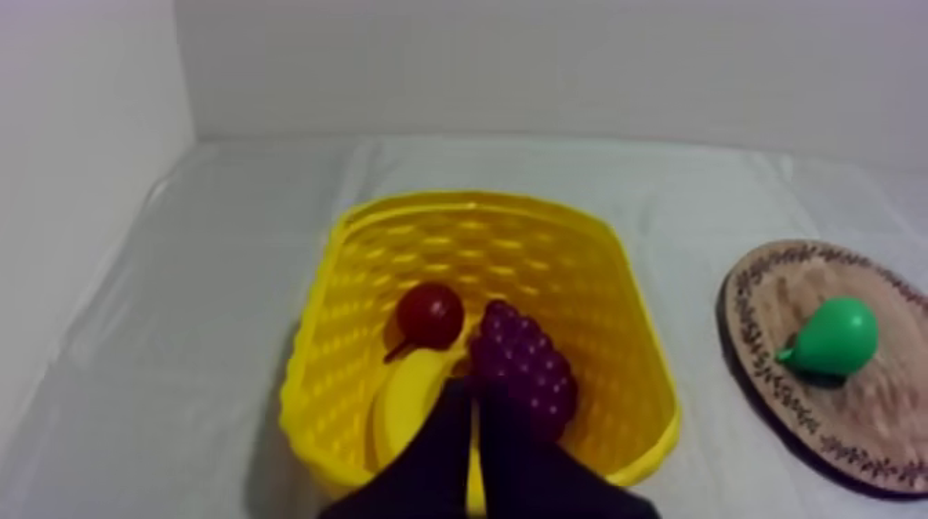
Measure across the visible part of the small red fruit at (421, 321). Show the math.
Actual size: about 4.4 cm
Endpoints: (414, 288), (427, 348)
Apparent size = sqrt((427 - 414)^2 + (348 - 288)^2) = 61 px
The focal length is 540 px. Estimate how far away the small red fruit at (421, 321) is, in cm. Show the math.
Depth = focal length * actual size / apparent size = 540 * 4.4 / 61 = 39.0 cm
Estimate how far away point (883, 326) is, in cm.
40.8
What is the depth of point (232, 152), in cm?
66.9
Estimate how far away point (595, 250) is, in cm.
35.1
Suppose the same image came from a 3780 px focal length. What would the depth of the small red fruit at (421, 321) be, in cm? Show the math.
Depth = focal length * actual size / apparent size = 3780 * 4.4 / 61 = 272.7 cm
